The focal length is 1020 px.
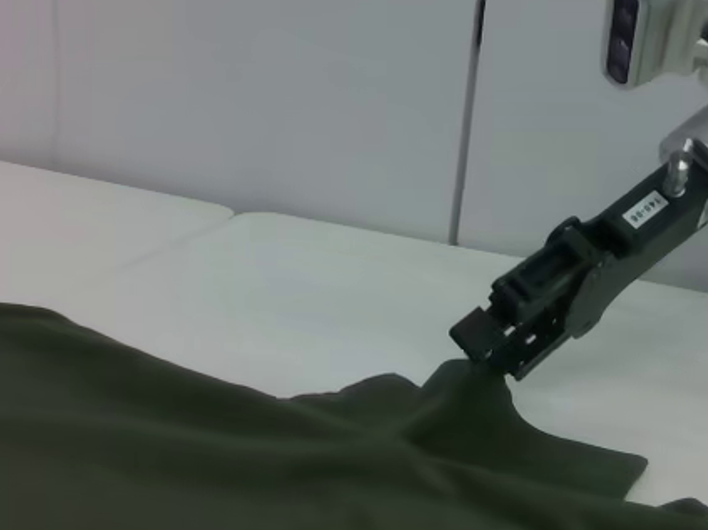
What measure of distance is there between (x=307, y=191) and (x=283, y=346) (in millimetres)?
301

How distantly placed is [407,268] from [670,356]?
21.1 centimetres

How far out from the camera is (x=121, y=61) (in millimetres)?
909

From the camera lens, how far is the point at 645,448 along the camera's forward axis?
523 mm

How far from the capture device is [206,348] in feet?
1.940

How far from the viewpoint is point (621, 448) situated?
0.519 meters

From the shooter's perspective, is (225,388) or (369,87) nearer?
(225,388)

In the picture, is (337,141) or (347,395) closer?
(347,395)

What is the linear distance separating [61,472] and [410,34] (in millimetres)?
493

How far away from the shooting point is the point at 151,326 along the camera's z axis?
2.013 feet

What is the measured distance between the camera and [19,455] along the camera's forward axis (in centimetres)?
45.2

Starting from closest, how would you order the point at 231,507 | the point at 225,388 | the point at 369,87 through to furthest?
the point at 231,507
the point at 225,388
the point at 369,87

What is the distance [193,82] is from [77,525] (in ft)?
1.812

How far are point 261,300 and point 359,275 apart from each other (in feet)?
0.314

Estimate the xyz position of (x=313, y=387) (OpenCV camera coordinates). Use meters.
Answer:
(-0.022, 0.066, 0.555)

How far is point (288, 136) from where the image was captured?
87.5 centimetres

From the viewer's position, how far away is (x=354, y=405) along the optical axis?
521 mm

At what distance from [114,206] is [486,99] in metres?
0.321

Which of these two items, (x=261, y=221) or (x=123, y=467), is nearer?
(x=123, y=467)

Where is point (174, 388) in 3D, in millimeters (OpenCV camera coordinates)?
(-89, 62, 513)

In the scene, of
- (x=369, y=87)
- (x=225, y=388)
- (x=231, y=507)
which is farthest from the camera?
(x=369, y=87)

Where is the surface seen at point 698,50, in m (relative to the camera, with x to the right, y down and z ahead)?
(0.195, -0.121, 0.572)

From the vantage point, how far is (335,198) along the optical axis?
87.7cm
